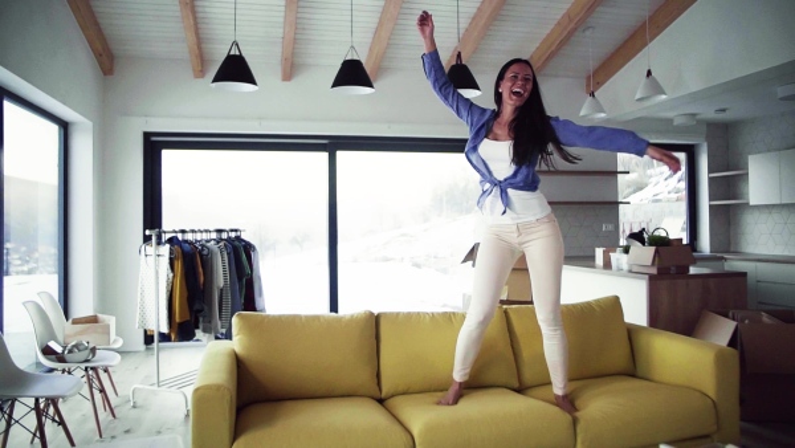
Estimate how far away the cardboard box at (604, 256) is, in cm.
464.8
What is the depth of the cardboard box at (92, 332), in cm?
390.2
